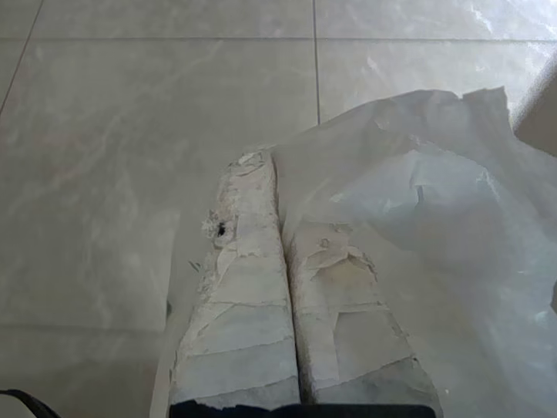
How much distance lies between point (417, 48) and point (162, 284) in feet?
2.247

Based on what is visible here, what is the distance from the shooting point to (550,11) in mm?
1081

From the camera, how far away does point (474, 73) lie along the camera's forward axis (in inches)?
38.96

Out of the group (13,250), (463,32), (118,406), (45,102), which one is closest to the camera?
(118,406)

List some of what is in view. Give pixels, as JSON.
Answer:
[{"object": "thin white trash bag", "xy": [454, 242]}]

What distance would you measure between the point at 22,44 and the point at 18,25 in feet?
0.215

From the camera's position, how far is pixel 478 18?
1066 millimetres

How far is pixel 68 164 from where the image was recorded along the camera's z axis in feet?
2.809

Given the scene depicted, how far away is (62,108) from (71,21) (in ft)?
0.804

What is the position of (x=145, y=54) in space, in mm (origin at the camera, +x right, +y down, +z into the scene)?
(-275, -317, 992)

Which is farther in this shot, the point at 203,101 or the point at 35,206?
the point at 203,101

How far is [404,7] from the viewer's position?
3.536 feet

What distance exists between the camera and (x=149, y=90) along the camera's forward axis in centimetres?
94.5

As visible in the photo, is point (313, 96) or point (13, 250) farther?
point (313, 96)

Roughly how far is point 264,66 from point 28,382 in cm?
69.2

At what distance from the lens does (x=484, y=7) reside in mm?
1083

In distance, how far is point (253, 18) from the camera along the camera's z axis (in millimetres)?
1050

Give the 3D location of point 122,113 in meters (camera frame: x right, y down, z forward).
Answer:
(-0.298, -0.180, 0.915)
